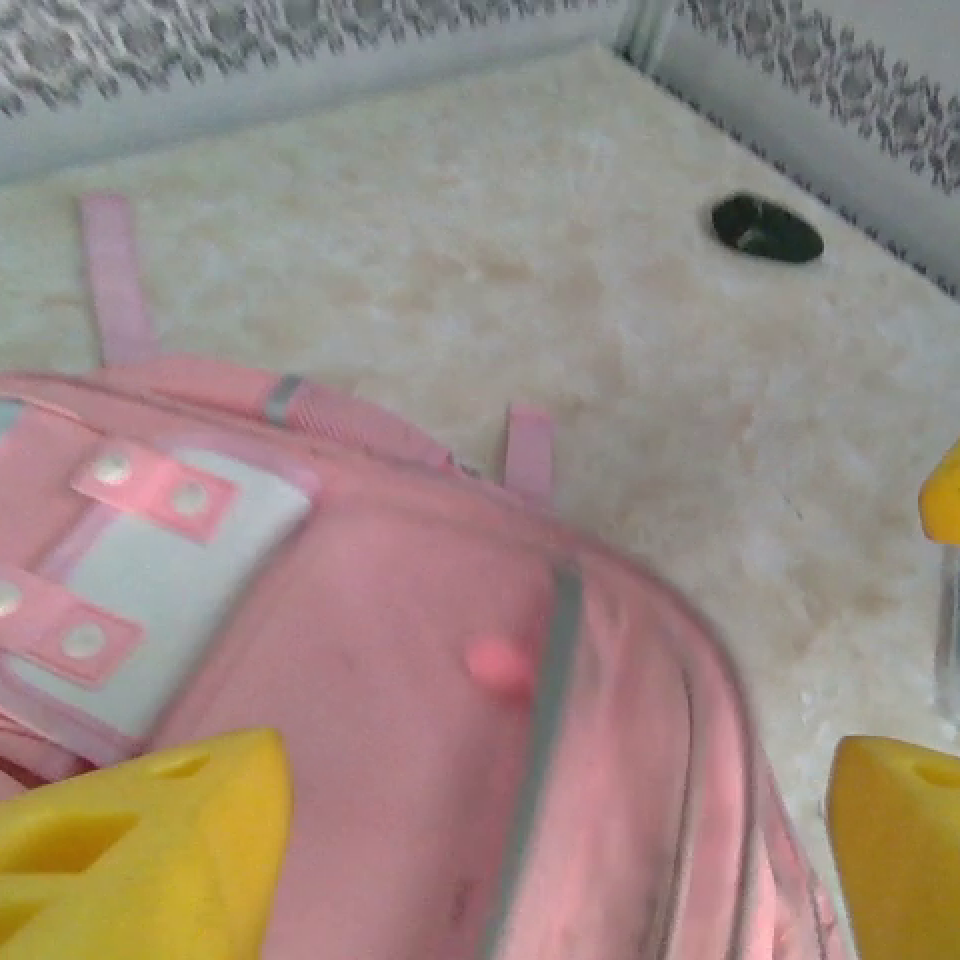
(1) Under 50 centimetres from my fingertips to the backpack at (187, 549)? Return JSON.
Solution: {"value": true}
